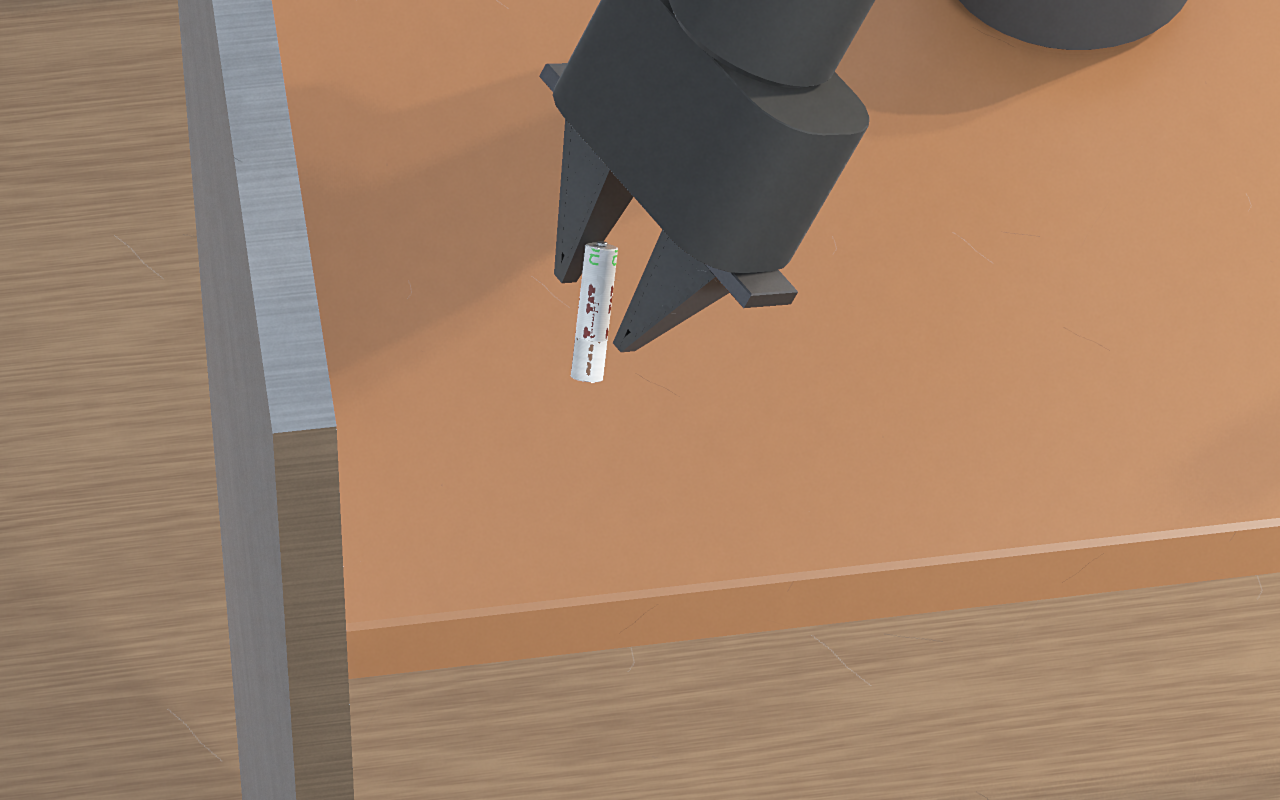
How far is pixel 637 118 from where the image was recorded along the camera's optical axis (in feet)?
4.382

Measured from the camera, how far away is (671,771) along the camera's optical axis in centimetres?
242.3

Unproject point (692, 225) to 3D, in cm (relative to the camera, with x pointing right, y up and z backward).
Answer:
(1.6, 5.4, -132.3)

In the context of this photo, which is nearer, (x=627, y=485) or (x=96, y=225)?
(x=627, y=485)

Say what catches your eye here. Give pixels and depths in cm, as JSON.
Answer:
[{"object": "battery", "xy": [594, 312], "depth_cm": 138.5}]

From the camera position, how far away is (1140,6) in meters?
1.610

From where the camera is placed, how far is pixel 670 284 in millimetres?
1354

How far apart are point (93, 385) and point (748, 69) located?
4.423 feet

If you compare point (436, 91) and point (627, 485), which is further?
point (436, 91)

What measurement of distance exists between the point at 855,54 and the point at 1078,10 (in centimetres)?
8.5

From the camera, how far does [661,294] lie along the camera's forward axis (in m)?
1.358

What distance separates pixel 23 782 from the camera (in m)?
2.408

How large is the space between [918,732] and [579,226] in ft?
3.621

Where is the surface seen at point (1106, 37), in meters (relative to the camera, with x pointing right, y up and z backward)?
(0.175, 0.136, -1.616)

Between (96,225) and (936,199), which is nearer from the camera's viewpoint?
(936,199)

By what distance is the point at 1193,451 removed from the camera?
149.6 centimetres

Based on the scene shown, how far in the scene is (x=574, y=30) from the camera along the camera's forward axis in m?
1.626

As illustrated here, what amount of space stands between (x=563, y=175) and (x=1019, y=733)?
1118 millimetres
